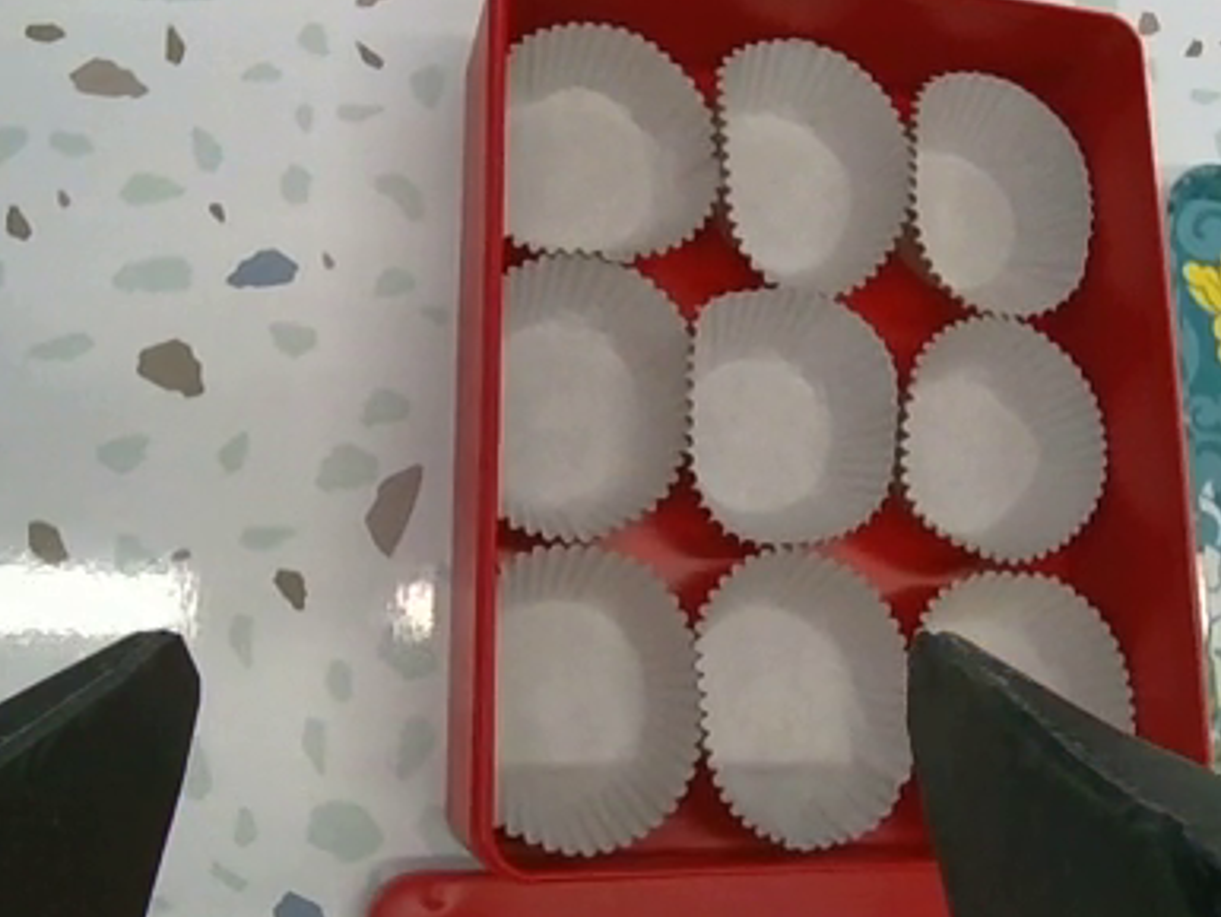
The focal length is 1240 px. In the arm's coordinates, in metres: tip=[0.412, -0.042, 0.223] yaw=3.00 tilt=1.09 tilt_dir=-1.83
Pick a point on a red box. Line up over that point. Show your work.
Red box: at (696, 1)
Going straight down, the gripper lands at: (415, 710)
Gap right in the image ≈ 0.072 m
Gap up in the image ≈ 0.205 m
Image right, in the arm's axes = (cos(yaw), sin(yaw)) = (cos(3.00), sin(3.00)) = (-0.990, 0.141)
Image up, in the arm's axes = (-sin(yaw), cos(yaw)) = (-0.141, -0.990)
Move = gap right * image right + gap up * image up = 0.072 * (-0.990, 0.141) + 0.205 * (-0.141, -0.990) = (-0.100, -0.193) m
New position = tip + move = (0.412, -0.042) + (-0.100, -0.193) = (0.312, -0.235) m
Length of the move = sqrt((-0.100)^2 + (-0.193)^2) = 0.217 m
Lined up already (within 0.02 m)? 0.217 >= 0.02, so no
